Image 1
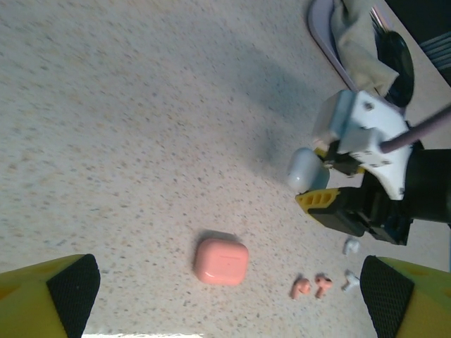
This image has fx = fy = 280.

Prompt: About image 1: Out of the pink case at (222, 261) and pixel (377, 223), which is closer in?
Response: Pixel (377, 223)

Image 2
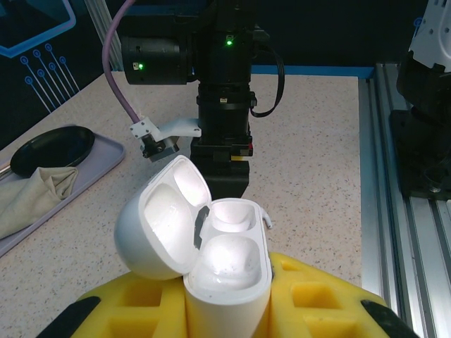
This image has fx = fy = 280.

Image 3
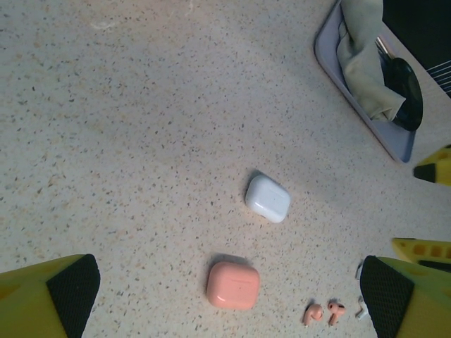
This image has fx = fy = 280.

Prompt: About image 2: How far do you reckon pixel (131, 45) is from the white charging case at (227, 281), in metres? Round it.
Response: About 0.24 m

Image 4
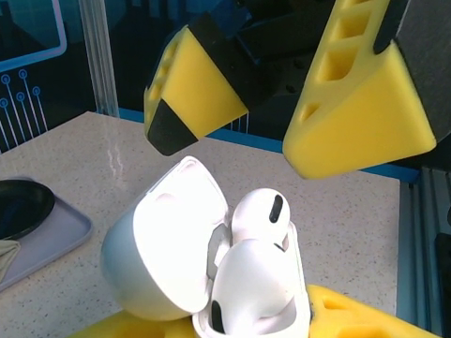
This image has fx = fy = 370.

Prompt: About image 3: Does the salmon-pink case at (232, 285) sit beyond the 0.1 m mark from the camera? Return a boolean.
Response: True

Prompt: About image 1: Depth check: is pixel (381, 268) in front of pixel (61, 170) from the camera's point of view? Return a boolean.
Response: True

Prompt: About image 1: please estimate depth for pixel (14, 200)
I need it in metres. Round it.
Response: About 0.20 m

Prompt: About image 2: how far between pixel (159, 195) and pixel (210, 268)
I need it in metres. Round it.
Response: About 0.02 m

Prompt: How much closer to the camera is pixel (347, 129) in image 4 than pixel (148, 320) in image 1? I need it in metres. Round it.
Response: 0.15 m

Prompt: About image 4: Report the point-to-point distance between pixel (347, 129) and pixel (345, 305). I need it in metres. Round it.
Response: About 0.04 m

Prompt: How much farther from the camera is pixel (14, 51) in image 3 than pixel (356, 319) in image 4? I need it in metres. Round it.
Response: 0.15 m

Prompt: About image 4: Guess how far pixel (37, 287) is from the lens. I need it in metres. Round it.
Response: About 0.43 m

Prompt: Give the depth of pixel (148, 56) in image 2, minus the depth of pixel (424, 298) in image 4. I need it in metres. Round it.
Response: -0.18 m

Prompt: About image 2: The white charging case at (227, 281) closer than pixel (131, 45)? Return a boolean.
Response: True

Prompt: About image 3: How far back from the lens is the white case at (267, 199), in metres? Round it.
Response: About 0.32 m

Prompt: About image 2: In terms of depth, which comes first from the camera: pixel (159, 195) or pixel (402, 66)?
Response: Pixel (159, 195)

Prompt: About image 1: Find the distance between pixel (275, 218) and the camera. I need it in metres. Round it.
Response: About 0.35 m

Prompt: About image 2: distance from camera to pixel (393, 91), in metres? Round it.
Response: About 0.55 m

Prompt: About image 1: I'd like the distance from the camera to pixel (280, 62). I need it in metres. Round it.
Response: About 0.38 m

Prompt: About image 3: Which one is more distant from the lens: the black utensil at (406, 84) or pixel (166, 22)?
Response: The black utensil at (406, 84)

